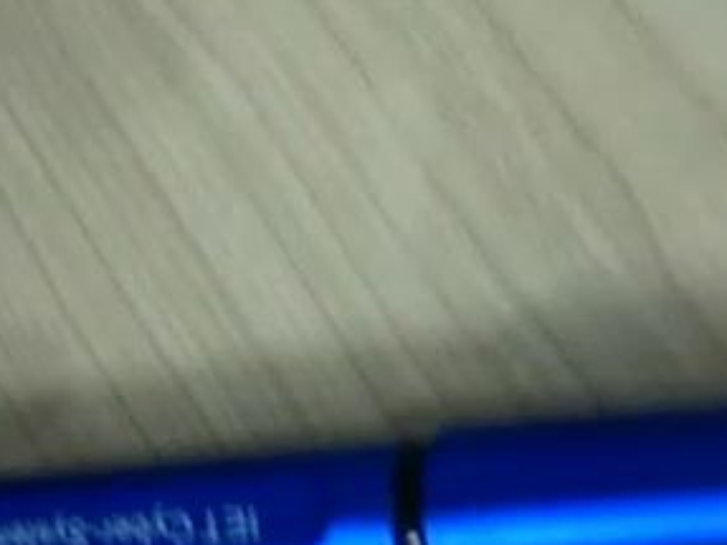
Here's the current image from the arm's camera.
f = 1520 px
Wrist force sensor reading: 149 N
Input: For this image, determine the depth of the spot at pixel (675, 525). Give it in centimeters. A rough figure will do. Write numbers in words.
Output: Eleven centimetres
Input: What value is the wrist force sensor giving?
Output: 149 N
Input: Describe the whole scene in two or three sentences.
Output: Most of the view is a pale surface with slanting grain lines and a soft shadow low down. Along the bottom edge is something shiny and blue with faint light lettering and a narrow dark strip crossing it. The picture is blurry.
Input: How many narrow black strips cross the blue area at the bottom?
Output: There is one narrow black strip.
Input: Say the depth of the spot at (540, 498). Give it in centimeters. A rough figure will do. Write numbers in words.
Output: Eleven centimetres
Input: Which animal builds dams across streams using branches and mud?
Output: The beaver
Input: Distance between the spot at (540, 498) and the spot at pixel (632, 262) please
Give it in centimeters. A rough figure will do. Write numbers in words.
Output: Two centimetres
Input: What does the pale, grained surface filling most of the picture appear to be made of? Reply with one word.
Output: Wood
